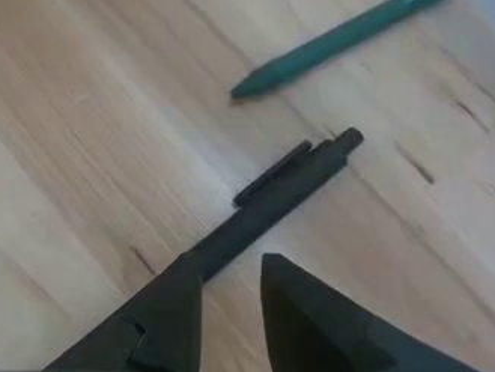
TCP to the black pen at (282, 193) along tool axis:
1.5 in
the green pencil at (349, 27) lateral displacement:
1.7 in right
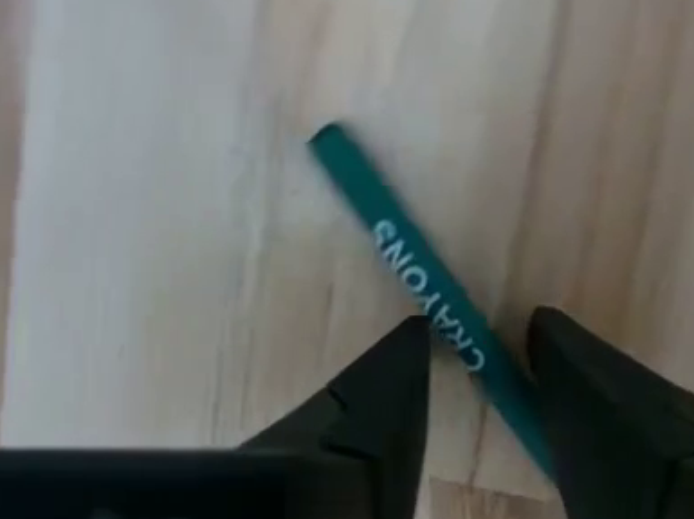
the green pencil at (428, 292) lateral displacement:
0.4 in left
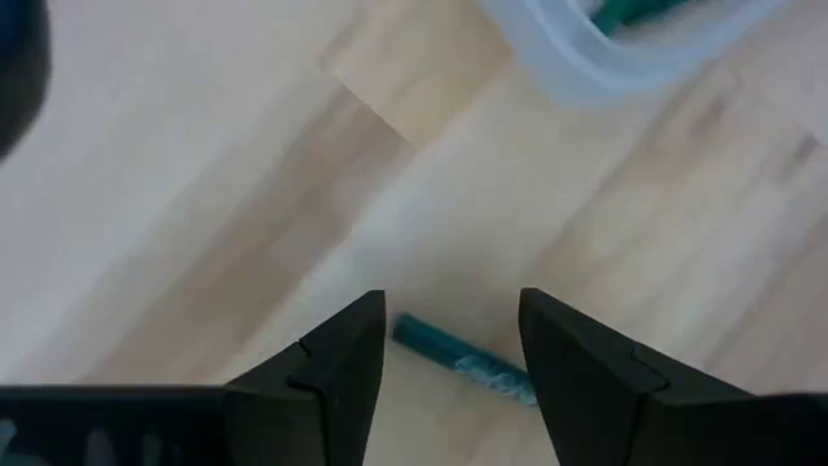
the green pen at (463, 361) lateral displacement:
0.1 in right
